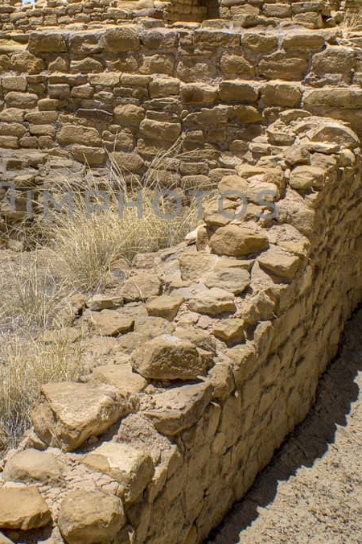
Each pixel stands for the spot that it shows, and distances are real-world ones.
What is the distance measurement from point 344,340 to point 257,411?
6.55ft

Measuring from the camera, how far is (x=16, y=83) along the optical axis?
6481 mm

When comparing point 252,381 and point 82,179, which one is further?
point 82,179

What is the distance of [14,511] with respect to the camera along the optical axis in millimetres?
2172

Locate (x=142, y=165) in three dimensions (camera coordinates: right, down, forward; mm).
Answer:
(-325, -905, 6293)

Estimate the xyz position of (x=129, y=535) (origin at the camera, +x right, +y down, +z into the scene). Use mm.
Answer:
(-165, 797, 2372)

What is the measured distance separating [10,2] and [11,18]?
20.5 feet

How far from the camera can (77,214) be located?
5.48 meters

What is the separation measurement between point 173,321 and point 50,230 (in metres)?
2.53

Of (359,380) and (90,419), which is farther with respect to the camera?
(359,380)

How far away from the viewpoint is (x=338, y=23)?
11.1 meters

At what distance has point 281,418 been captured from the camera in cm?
406

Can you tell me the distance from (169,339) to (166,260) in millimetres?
1505

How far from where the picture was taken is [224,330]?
10.9ft

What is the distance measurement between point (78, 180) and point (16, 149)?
817 mm

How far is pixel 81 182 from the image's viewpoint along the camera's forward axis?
245 inches

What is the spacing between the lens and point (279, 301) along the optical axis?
12.3 feet

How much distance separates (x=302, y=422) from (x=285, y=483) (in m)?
0.65

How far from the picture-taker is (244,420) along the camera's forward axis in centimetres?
347

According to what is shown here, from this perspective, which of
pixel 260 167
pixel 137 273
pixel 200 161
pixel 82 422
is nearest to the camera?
pixel 82 422

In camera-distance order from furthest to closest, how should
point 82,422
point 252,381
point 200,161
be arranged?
1. point 200,161
2. point 252,381
3. point 82,422

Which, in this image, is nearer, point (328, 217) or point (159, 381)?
point (159, 381)

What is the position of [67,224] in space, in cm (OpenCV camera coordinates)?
(-79, -34, 515)
